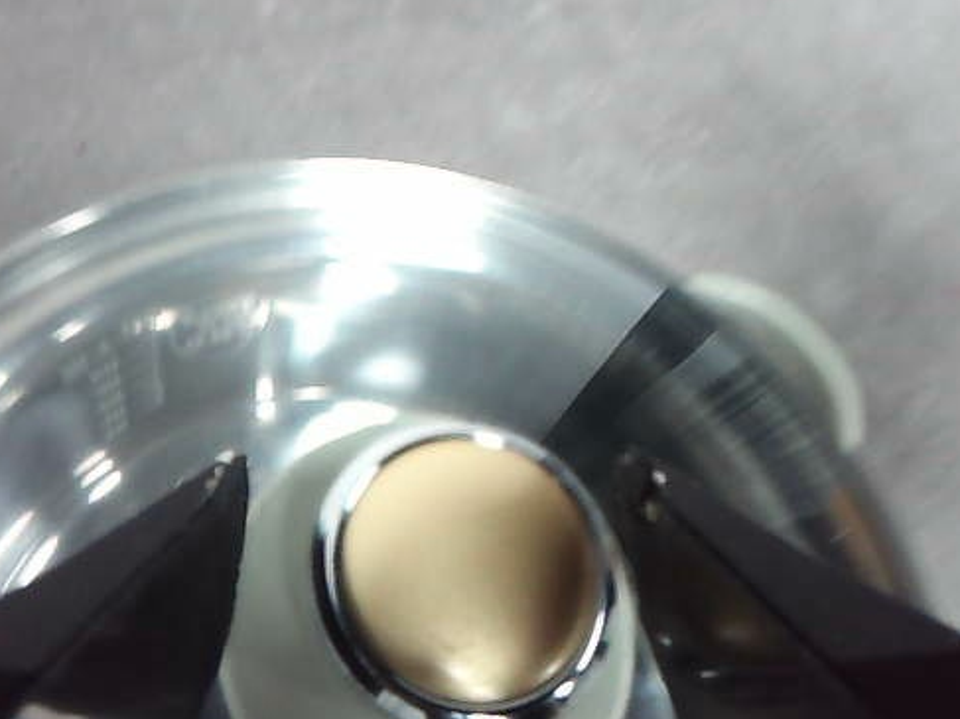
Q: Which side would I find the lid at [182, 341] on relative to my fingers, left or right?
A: Left.
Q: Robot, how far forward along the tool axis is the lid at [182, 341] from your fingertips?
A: Still 9 centimetres.
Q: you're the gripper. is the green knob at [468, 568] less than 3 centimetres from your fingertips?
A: Yes.
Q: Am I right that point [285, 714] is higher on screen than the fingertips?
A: No.
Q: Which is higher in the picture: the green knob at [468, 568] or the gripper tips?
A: The gripper tips are higher in the picture.
